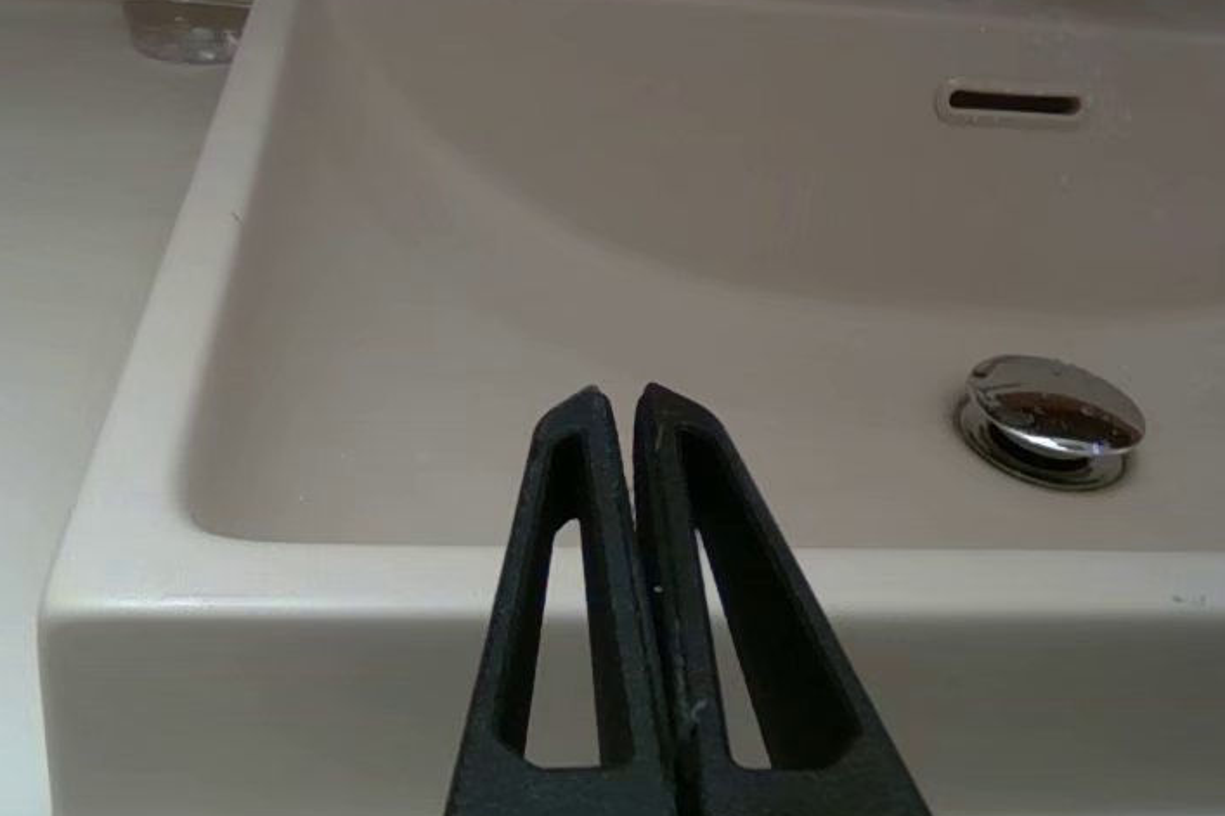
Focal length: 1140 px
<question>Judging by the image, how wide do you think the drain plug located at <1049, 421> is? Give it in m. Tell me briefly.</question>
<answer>About 0.059 meters across.</answer>
